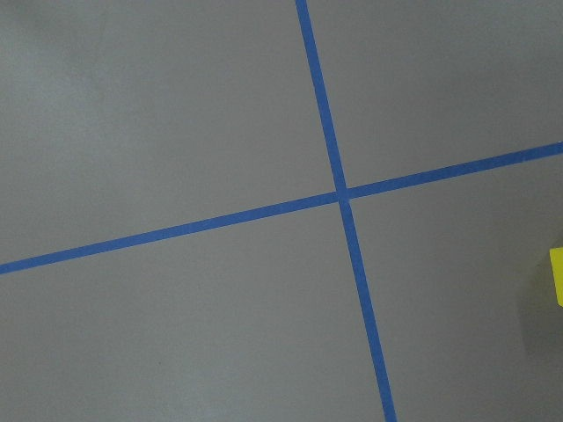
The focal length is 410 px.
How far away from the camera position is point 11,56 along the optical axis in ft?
1.380

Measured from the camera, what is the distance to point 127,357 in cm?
40.4

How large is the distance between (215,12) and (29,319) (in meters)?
0.361

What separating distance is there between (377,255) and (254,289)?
11.9cm

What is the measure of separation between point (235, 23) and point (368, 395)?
37.0cm

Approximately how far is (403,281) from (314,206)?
0.346 feet

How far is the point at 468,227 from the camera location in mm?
362

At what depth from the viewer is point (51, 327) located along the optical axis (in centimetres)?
41.5

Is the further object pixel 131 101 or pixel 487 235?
pixel 131 101

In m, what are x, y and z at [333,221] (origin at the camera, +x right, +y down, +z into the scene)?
(0.048, 0.009, 0.378)

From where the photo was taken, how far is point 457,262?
36.3cm

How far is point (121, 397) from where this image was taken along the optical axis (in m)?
0.405

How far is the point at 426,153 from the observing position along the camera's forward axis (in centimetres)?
36.7

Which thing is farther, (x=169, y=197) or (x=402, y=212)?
(x=169, y=197)

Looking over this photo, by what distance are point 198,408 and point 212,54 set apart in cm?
34.2

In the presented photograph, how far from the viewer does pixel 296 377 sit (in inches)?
15.06

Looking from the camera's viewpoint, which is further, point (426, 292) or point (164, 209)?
point (164, 209)

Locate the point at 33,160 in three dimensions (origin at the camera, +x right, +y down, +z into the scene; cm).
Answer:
(-25.3, -5.4, 41.7)

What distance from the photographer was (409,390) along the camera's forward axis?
1.211 ft

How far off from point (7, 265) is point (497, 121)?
0.495m

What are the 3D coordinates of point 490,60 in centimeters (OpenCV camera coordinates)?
(18.4, -13.5, 36.0)
